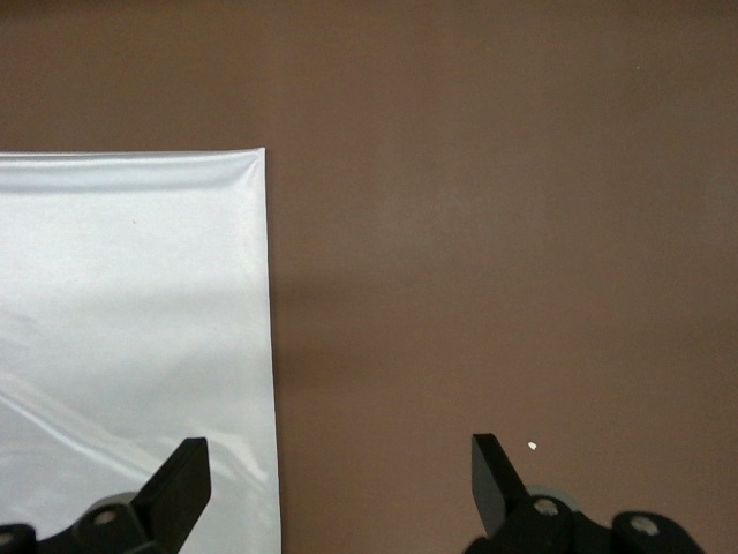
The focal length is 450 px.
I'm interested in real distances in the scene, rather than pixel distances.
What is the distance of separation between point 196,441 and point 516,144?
0.482 m

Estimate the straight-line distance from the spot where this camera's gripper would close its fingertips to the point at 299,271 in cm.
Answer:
37.3

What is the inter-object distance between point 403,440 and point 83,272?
1.383ft

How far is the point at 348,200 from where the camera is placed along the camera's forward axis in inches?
20.33

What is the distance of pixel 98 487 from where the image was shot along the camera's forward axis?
0.522 meters

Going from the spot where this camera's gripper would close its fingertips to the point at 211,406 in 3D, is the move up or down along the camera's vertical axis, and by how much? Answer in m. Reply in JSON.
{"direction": "down", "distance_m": 0.092}

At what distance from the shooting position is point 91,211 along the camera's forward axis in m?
0.499

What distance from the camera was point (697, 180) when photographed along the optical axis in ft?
1.723

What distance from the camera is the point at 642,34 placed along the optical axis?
1.672 ft

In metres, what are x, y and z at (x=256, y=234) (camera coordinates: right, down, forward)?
(-0.133, -0.051, 0.516)

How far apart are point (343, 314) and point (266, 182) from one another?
0.176m

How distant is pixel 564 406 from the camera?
54.6cm

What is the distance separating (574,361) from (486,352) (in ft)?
0.361

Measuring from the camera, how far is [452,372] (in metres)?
0.541

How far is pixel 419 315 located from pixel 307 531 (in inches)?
11.72

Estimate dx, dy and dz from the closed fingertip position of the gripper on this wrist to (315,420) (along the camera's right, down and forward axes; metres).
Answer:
(-0.058, 0.112, 0.377)

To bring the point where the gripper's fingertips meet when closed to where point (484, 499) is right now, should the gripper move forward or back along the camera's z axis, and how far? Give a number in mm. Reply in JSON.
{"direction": "back", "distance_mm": 31}

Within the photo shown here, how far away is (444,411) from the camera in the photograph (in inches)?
21.42

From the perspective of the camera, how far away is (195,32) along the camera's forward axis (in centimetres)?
49.6

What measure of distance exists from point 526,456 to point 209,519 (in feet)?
1.292

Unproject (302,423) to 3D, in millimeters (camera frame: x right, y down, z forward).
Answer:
(-84, 175, 540)

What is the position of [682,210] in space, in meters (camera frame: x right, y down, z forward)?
(0.370, -0.081, 0.528)
